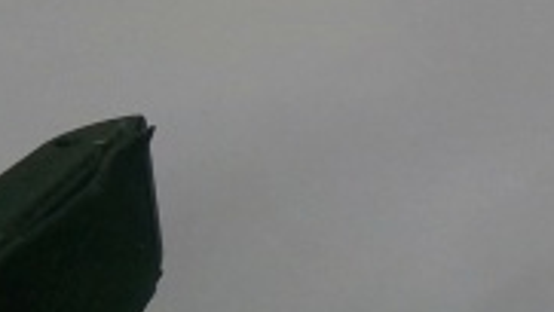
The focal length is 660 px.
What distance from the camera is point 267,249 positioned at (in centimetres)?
16.1

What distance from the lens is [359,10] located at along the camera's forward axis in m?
0.22

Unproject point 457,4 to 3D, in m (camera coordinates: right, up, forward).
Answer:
(0.063, 0.053, 0.221)

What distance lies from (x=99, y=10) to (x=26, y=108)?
4.6 centimetres

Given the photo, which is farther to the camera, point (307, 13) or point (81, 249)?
point (307, 13)

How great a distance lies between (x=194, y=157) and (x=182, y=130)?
1.1 cm

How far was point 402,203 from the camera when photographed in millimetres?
167

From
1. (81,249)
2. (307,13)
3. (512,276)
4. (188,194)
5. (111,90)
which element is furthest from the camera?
(307,13)

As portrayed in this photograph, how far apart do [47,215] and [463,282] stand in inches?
4.13

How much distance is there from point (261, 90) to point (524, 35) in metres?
0.09

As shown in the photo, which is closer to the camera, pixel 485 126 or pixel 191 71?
pixel 485 126

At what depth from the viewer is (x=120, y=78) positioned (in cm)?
20.4

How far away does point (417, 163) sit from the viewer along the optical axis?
175mm

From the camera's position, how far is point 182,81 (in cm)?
20.2

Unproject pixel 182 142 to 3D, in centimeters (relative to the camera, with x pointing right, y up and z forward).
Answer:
(-2.4, 0.4, 18.6)

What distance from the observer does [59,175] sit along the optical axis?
0.08 meters

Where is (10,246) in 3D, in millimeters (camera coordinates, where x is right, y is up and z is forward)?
(-24, -8, 67)

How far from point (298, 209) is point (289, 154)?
19 mm

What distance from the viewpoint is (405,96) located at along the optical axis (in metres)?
0.19

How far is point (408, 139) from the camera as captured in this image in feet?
0.59

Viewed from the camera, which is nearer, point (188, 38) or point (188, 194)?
point (188, 194)

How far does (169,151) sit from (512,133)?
94 mm

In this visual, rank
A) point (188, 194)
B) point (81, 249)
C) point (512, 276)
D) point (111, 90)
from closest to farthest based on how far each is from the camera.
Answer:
point (81, 249)
point (512, 276)
point (188, 194)
point (111, 90)
